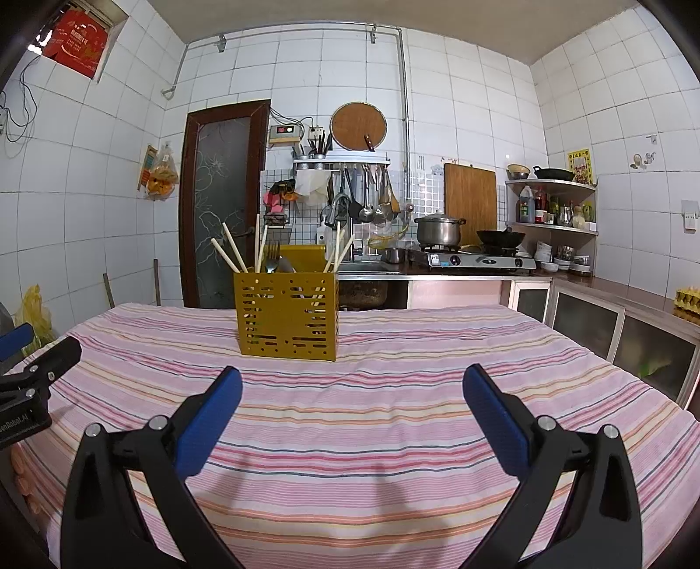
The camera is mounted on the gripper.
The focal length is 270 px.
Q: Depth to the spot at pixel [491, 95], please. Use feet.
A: 5 feet
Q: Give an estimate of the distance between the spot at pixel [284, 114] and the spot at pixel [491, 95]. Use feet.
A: 5 feet
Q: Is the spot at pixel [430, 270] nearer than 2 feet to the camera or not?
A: no
